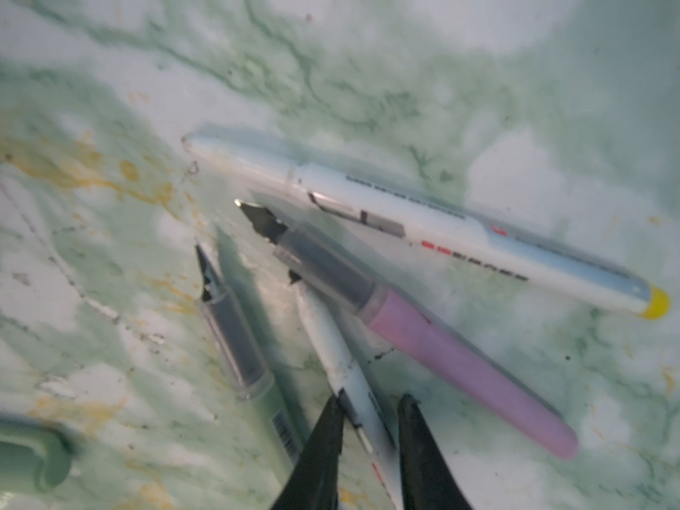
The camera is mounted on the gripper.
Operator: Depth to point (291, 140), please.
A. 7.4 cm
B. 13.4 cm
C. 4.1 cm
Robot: A
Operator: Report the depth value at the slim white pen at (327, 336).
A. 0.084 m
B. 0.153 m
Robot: A
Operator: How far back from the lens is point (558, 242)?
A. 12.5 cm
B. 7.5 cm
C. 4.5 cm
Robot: B
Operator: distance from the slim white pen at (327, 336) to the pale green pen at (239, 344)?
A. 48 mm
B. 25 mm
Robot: B
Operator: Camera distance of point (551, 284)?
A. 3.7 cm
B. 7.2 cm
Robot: B
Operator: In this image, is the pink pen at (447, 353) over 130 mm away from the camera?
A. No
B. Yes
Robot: A
